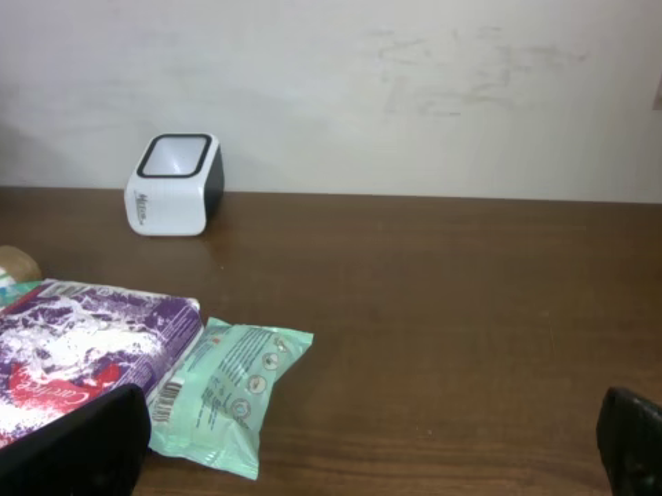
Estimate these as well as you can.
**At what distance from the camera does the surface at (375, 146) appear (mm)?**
589

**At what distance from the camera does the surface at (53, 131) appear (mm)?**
641

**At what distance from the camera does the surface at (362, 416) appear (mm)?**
304

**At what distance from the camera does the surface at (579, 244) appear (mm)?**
490

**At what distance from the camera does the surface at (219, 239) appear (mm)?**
531

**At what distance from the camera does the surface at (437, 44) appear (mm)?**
516

